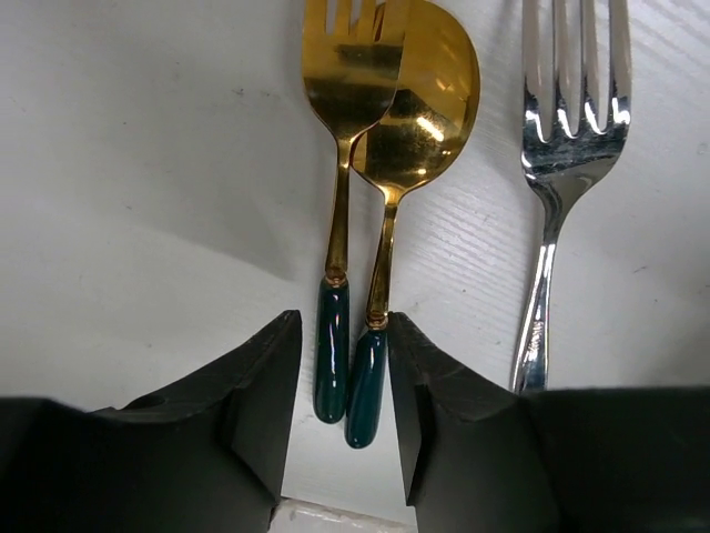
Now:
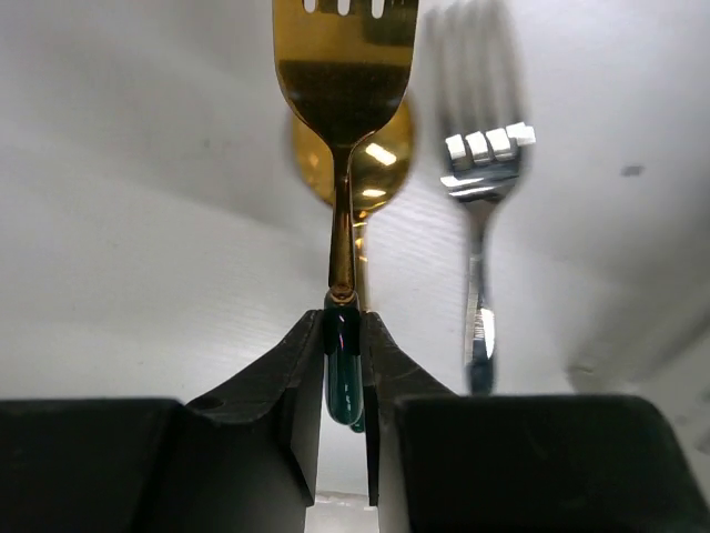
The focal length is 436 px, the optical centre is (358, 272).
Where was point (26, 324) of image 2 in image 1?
[25, 287]
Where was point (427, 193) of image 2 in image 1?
[493, 176]
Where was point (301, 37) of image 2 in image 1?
moved
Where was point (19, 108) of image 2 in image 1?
[22, 28]
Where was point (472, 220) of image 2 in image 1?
[542, 213]
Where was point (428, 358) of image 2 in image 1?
hidden
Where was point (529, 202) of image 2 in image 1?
[616, 198]
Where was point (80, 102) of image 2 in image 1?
[93, 27]
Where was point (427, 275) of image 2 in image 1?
[480, 276]
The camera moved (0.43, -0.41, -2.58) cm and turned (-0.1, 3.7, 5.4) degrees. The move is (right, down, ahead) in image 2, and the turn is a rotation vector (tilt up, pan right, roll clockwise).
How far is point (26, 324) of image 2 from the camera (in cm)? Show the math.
In image 1: (25, 287)
Lens distortion: small
Without the rotation = (25, 287) rotated by (0.1, -3.7, -5.4) degrees = (-19, 321)
Parallax in x = -19 - 26 = -45 px
Pixels from centre = -19 - 358 = -377 px
Depth = (focal length * move right - pixels from centre * move ahead) / parallax = (436 * 0.43 - (-377) * (-2.58)) / (-45) = (187.48 - 972.66) / (-45) = -785.18 / (-45) = 17.4 cm
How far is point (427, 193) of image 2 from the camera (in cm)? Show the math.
In image 1: (493, 176)
Lens distortion: small
Without the rotation = (493, 176) rotated by (0.1, -3.7, -5.4) degrees = (453, 166)
Parallax in y = 166 - 193 = -27 px
Pixels from centre = 166 - 272 = -106 px
Depth = (focal length * move down - pixels from centre * move ahead) / parallax = (436 * (-0.41) - (-106) * (-2.58)) / (-27) = (-178.76 - 273.48) / (-27) = -452.24 / (-27) = 16.7 cm
